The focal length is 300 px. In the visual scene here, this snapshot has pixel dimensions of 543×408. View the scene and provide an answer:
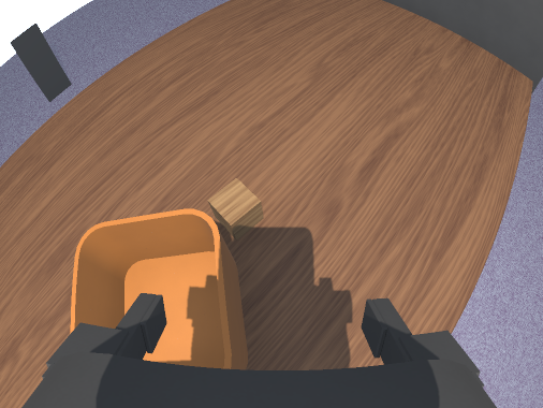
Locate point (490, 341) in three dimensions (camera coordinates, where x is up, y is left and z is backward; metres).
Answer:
(-0.595, -0.958, -0.976)

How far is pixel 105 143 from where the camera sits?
1.053 ft

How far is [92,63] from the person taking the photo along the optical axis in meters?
2.10

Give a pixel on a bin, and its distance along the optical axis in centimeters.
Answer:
(169, 271), 24.0 centimeters

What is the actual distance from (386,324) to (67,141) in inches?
16.20

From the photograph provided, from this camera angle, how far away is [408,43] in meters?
0.40

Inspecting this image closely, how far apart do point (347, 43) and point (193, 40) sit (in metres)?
0.24

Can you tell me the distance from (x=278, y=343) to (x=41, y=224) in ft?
0.93

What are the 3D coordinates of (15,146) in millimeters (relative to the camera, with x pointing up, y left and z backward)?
(453, 1960, -1704)

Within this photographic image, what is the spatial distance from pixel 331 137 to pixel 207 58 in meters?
0.22

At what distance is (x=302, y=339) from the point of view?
0.21 m

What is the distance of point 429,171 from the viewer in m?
0.28

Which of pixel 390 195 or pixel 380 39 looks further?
pixel 380 39

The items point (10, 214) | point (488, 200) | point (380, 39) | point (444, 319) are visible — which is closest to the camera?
point (444, 319)

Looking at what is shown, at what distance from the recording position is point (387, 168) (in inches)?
11.17

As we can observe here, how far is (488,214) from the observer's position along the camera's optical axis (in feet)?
0.83

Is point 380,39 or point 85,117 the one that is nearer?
point 85,117

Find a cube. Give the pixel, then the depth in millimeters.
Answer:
(236, 208), 234 millimeters

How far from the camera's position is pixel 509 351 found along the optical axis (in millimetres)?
939
